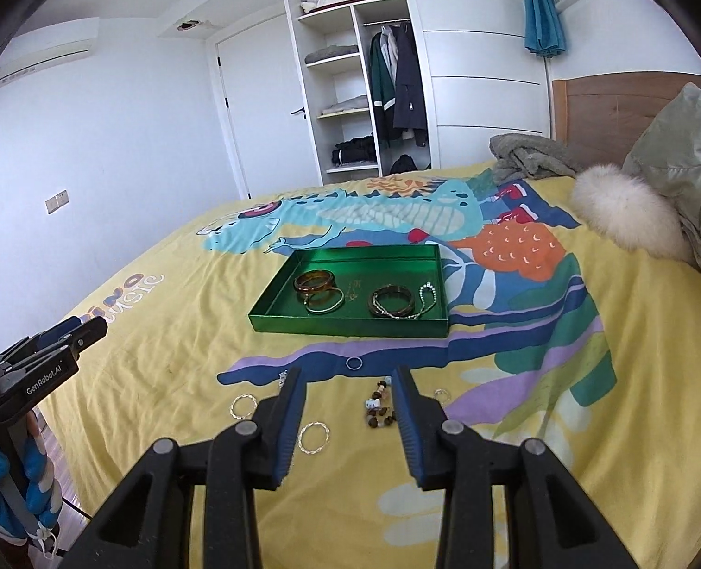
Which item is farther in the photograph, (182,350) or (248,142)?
(248,142)

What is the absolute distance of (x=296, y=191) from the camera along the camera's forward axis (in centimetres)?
132.0

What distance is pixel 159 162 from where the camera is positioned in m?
1.69

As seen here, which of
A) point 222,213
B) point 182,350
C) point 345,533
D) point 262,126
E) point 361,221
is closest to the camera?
point 345,533

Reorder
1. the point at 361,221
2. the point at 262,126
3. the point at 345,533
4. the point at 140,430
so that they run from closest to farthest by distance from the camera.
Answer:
the point at 345,533 < the point at 140,430 < the point at 361,221 < the point at 262,126

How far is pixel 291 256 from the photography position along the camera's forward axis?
23.10 inches

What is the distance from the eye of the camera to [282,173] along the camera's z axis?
239.5 cm

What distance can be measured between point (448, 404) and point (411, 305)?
17.5 cm

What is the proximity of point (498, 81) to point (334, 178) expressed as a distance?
1.26 meters

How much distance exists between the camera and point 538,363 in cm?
28.6

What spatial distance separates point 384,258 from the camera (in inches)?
22.27

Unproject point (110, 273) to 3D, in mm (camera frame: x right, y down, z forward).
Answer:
(-1614, -96, 1408)

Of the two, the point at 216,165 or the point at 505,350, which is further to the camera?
the point at 216,165

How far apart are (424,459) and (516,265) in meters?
0.47

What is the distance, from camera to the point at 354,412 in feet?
0.98

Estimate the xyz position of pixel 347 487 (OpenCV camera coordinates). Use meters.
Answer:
(-0.002, 0.193, 0.221)

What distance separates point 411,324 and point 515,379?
156 millimetres

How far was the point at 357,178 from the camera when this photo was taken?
1.87m

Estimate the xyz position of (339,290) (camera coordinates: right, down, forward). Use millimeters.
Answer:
(-19, 11, 499)

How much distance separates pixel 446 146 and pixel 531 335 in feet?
4.66

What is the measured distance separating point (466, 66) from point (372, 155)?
33.37 inches

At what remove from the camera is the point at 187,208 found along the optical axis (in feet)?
6.72

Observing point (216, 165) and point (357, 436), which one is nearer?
point (357, 436)
